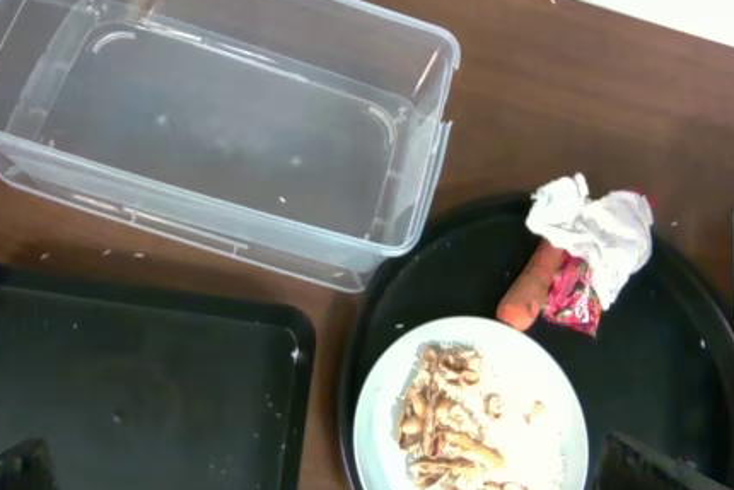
### In a left-to-right scan of the image, is the bowl located at 518,361 met before or after the midpoint?
After.

### Between saying the bowl located at 518,361 is on the photo's right and saying it is on the photo's left, which is accurate, the second or the first?
The first.

